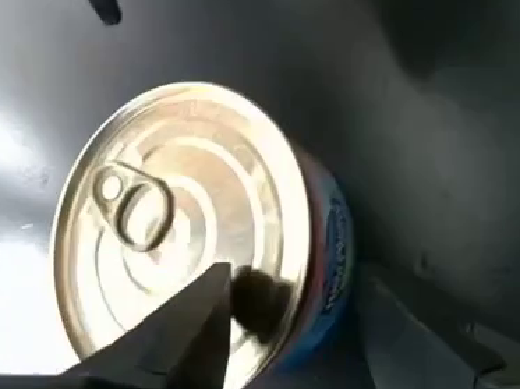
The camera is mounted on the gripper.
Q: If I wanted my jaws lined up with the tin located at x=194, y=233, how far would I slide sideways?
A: left by 2.6 centimeters
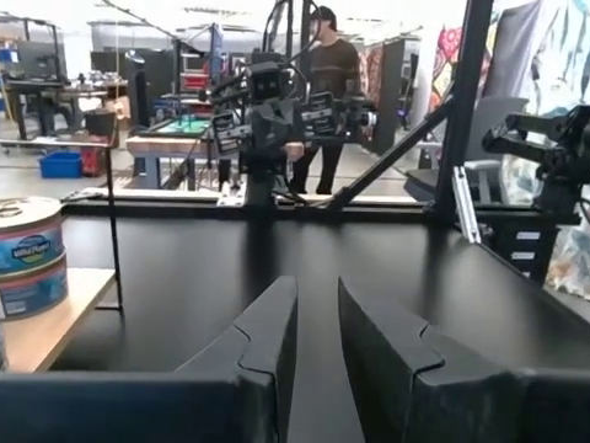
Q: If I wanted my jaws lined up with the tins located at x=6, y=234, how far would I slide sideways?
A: left by 23.6 centimeters
